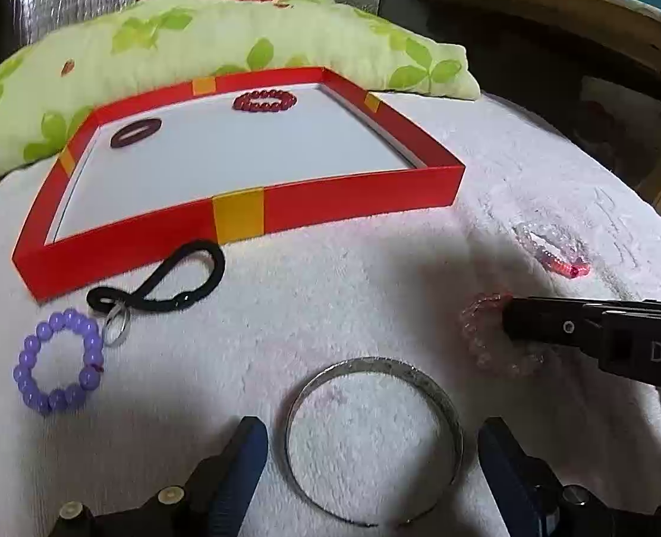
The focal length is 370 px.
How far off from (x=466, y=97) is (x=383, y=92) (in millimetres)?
140

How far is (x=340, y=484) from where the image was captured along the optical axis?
0.104 m

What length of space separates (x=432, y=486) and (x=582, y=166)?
44.7 centimetres

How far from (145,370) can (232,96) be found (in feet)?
1.070

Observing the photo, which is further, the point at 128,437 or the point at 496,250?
the point at 496,250

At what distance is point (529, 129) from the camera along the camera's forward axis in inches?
17.30

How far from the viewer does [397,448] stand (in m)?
0.114

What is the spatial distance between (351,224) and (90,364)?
152mm

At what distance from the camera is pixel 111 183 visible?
0.234 meters

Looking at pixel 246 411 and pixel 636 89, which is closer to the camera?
pixel 246 411

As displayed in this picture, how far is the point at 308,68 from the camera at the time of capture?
38.2 centimetres

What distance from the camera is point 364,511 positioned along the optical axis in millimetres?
98

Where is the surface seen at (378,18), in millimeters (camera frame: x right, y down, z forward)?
(71, -460, 548)

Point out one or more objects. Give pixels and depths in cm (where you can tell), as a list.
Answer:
- red tray (239, 212): 17.7 cm
- pale pink clear-bead bracelet (474, 336)
- purple bead bracelet (57, 360)
- dark ring (135, 133)
- silver bangle (370, 362)
- dark red bead bracelet (264, 101)

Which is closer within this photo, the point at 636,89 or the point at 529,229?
the point at 529,229

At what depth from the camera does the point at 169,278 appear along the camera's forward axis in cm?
16.9

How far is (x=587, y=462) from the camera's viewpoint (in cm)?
10.7

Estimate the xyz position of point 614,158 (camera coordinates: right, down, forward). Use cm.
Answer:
(60.3, -27.5, 59.7)
